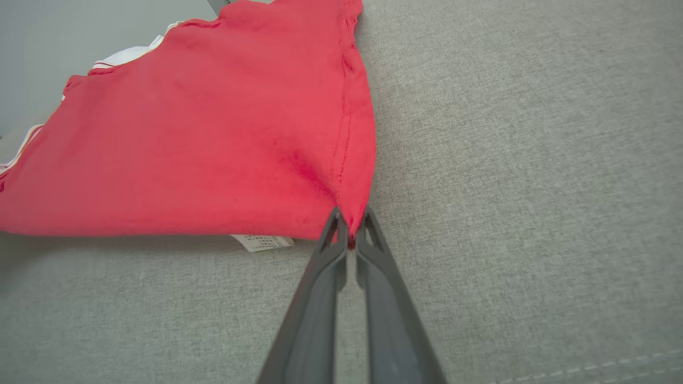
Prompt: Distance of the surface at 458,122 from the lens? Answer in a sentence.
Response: Looking through the camera, the surface at 458,122 is about 14.7 centimeters away.

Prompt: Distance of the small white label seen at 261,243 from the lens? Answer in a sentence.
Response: Looking through the camera, the small white label seen at 261,243 is about 14.3 centimeters away.

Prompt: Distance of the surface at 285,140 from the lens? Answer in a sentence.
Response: Looking through the camera, the surface at 285,140 is about 16.1 centimeters away.

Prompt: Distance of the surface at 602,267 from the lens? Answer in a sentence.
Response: Looking through the camera, the surface at 602,267 is about 10.1 centimeters away.

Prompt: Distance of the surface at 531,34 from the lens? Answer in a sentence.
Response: Looking through the camera, the surface at 531,34 is about 16.6 centimeters away.

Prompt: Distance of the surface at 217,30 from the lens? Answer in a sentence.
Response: Looking through the camera, the surface at 217,30 is about 28.4 centimeters away.

